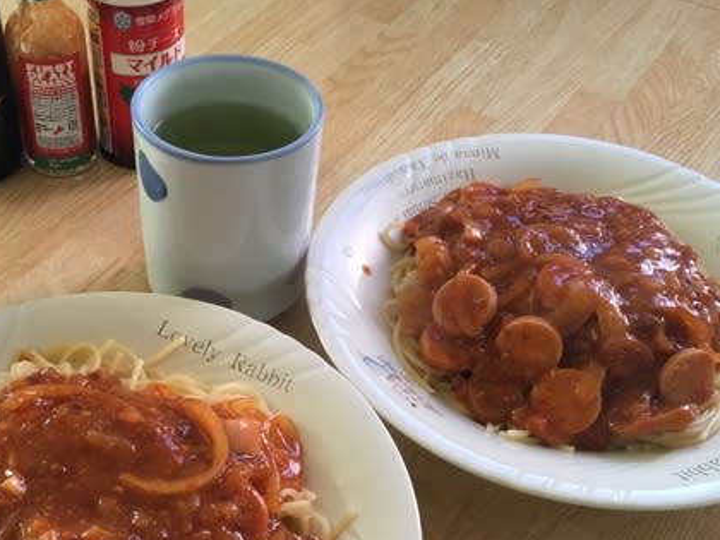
Operator: So how long's the white ceramic mug @ (228, 192)?
(A) 2.4 inches
(B) 1.6 inches
(C) 5.9 inches
(D) 3.8 inches
Robot: D
Operator: For a two-finger grasp, how wide is the white ceramic mug @ (228, 192)?
(A) 1.1 inches
(B) 1.7 inches
(C) 0.8 inches
(D) 2.6 inches
Robot: D
Operator: Range to the white ceramic mug @ (228, 192)?
(A) 20.3 inches
(B) 8.1 inches
(C) 12.8 inches
(D) 32.1 inches
Robot: A
